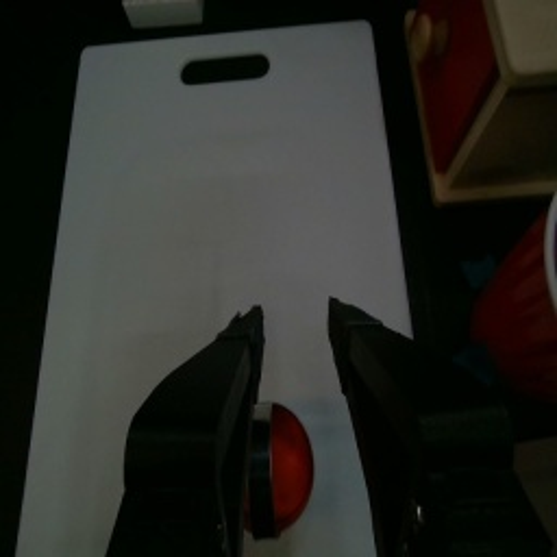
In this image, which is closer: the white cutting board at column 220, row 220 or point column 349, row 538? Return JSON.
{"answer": "point column 349, row 538"}

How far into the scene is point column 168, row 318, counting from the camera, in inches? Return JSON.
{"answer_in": 9.7}

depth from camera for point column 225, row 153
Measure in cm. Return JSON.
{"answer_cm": 27.7}

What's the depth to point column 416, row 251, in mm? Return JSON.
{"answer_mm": 249}

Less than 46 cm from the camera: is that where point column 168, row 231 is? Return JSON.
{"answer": true}

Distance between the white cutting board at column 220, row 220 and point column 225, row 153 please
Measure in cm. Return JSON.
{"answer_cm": 4.6}

